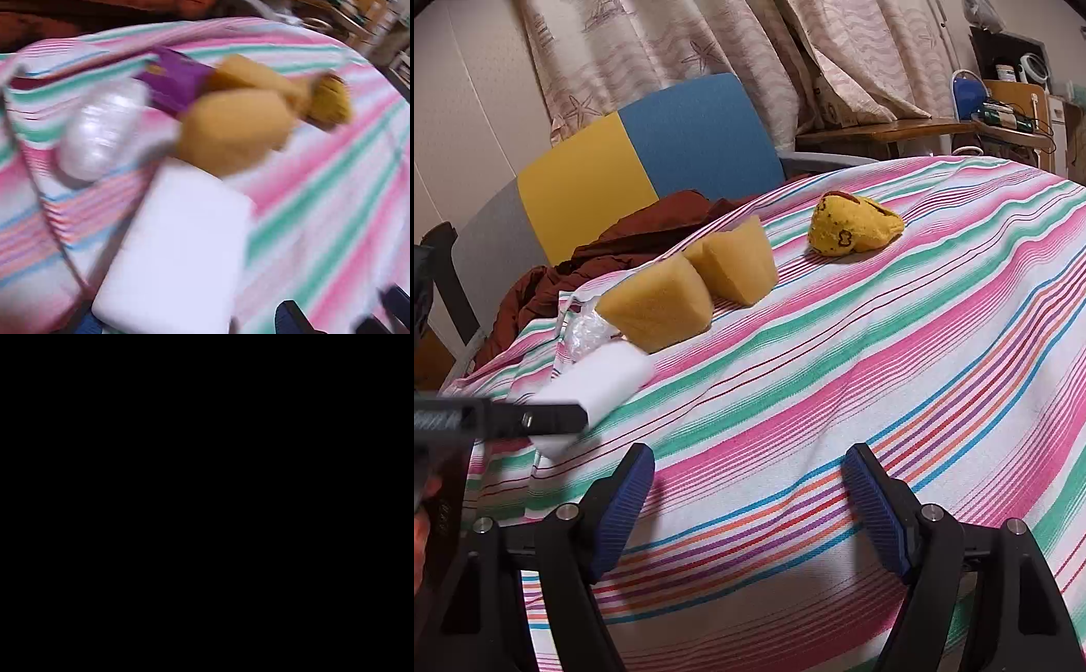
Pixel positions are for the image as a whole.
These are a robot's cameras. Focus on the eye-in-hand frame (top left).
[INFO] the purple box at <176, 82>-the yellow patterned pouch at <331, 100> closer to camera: purple box
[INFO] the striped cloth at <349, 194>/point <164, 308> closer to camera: point <164, 308>
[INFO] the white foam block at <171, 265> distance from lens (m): 0.11
